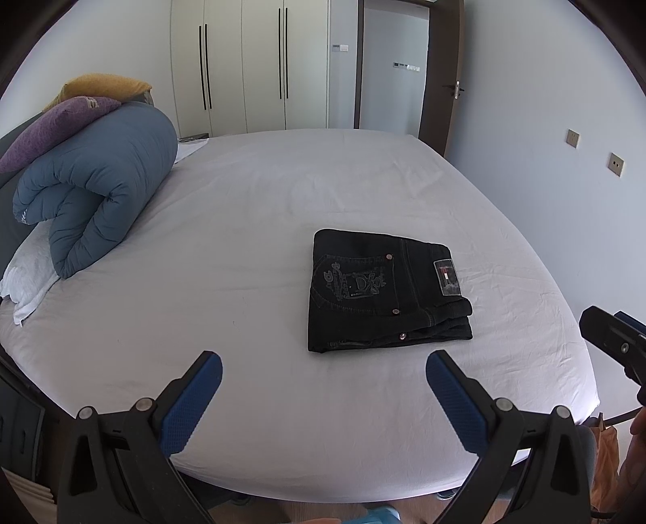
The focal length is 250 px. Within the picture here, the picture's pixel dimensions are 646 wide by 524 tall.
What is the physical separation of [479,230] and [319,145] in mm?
846

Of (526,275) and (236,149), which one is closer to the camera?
(526,275)

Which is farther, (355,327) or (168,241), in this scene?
(168,241)

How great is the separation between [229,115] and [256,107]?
0.28 m

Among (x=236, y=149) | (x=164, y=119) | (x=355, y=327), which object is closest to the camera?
(x=355, y=327)

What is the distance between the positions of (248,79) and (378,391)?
253.2 cm

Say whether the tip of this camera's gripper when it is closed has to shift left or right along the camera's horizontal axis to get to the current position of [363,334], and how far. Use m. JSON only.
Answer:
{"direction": "right", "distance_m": 0.062}

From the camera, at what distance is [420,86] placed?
2.27 m

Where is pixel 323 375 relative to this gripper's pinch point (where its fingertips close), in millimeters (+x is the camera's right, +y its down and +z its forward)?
(2, 104, 208)

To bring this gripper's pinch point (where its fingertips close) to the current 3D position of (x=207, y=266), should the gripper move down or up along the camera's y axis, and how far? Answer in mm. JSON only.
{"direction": "up", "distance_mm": 61}

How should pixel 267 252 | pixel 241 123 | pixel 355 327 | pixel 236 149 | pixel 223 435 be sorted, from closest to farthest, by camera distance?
pixel 223 435 → pixel 355 327 → pixel 267 252 → pixel 236 149 → pixel 241 123

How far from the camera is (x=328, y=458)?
25.4 centimetres

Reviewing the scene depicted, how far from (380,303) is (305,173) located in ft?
1.98

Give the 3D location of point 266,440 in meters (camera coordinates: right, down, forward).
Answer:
(-0.072, 0.211, 0.268)

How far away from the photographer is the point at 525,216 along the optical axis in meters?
1.19

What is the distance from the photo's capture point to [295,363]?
351mm

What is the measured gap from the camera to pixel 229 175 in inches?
32.92

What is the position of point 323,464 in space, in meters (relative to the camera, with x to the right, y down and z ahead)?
(0.002, 0.233, 0.249)

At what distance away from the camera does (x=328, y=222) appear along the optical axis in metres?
0.59

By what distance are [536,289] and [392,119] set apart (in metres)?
3.04

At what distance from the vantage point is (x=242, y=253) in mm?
519

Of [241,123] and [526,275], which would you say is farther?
[241,123]

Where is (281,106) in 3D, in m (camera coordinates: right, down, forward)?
(-0.381, -1.620, 1.899)

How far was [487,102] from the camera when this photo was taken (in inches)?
50.16

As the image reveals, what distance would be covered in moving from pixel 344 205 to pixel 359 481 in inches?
24.27

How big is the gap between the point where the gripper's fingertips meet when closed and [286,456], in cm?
23.2

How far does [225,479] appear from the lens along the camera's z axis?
0.729 feet
